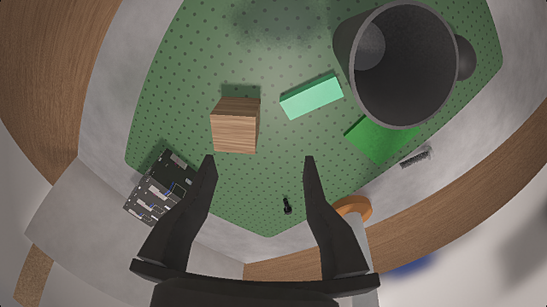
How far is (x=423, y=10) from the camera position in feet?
0.232

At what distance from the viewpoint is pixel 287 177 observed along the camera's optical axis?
0.303 meters

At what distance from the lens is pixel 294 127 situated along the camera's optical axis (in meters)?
0.244

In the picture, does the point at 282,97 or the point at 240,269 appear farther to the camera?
the point at 240,269

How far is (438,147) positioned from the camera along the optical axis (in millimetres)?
250

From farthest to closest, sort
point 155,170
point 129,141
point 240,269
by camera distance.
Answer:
1. point 240,269
2. point 129,141
3. point 155,170

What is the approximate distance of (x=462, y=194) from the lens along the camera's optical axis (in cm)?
147.3

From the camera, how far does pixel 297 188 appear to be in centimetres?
31.9

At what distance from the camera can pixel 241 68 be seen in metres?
0.198

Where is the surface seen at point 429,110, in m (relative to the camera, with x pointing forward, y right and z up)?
(0.114, 0.120, 0.033)

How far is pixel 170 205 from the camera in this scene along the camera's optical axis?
0.876ft

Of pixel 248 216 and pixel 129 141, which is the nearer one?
pixel 129 141

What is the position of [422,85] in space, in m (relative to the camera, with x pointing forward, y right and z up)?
(0.123, 0.125, 0.057)

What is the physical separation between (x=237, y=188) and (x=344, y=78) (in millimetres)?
240

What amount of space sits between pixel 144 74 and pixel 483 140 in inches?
23.55

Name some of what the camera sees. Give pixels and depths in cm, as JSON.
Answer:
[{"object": "tile", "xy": [378, 139], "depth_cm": 24.0}, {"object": "box", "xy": [160, 188], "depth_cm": 24.3}, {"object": "block", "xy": [311, 96], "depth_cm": 20.1}, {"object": "cup", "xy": [398, 62], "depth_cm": 15.0}, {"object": "bolt", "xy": [287, 208], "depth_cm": 33.8}]

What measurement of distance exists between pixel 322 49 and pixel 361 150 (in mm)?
147

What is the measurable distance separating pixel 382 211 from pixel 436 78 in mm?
331
